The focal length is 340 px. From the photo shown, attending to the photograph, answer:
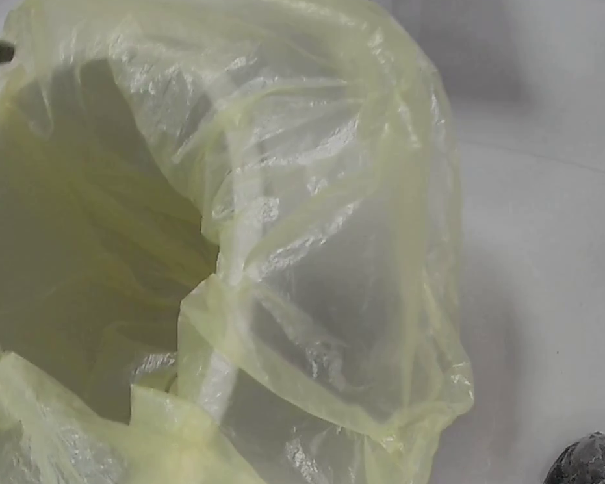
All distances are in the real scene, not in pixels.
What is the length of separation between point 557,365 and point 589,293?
8.7 cm

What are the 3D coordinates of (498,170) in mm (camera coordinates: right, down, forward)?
(206, -88, 333)

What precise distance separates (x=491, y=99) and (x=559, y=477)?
41.3cm

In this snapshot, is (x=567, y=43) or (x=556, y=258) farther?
(x=567, y=43)

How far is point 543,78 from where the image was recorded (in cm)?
36.8

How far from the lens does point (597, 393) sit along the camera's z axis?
0.226 meters

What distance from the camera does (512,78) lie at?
0.376m

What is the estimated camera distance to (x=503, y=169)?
1.090 feet

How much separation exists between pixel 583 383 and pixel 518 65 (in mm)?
407

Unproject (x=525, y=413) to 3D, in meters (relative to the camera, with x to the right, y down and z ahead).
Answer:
(0.207, 0.155, 0.241)

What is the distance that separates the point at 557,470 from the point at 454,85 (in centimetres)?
43.0

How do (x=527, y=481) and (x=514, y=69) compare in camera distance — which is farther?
(x=514, y=69)

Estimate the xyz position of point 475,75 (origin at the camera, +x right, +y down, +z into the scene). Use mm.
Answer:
(203, -223, 387)

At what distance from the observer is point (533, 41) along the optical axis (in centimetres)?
39.6

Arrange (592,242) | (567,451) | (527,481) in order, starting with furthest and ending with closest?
(592,242)
(527,481)
(567,451)

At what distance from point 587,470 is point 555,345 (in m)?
0.135

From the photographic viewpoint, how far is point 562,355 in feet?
0.822

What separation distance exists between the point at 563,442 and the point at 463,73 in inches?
17.55

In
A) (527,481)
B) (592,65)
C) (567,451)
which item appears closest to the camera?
(567,451)

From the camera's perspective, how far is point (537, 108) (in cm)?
35.3

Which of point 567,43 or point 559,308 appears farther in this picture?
point 567,43

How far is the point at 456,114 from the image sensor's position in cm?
36.9

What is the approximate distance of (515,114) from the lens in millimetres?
355
